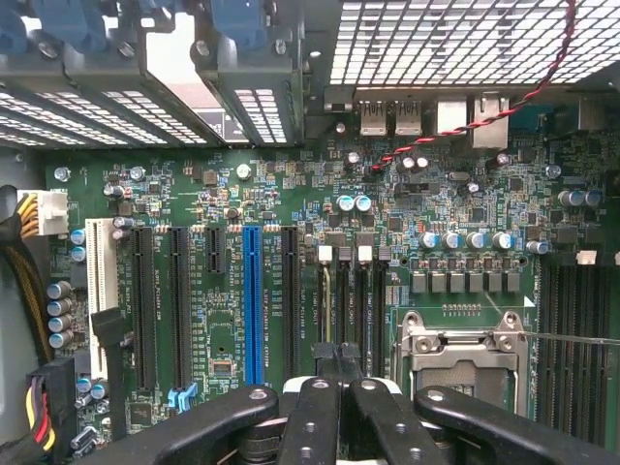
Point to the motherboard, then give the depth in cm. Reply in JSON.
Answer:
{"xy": [241, 291], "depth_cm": 21.3}

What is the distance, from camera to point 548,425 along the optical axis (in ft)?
0.71

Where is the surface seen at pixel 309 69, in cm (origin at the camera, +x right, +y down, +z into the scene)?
(0.0, -6.5, 14.7)

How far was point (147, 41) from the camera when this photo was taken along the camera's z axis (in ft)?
0.33

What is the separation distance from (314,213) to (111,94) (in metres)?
0.12

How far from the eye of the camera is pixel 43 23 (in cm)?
8.9

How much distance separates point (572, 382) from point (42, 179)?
1.046ft

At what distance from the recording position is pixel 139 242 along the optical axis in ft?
0.67

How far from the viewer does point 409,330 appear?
21.1cm

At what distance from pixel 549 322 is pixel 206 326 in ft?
0.63

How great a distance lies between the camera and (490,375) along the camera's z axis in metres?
0.21

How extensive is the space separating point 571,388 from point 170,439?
0.23 m

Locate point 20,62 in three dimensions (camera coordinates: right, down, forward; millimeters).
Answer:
(-76, -46, 100)

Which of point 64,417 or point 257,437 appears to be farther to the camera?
point 64,417

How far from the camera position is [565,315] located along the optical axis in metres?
0.21

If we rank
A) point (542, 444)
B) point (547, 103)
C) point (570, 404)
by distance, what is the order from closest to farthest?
1. point (542, 444)
2. point (547, 103)
3. point (570, 404)

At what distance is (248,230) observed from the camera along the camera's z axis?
0.20 m

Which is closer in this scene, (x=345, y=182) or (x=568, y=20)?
(x=568, y=20)
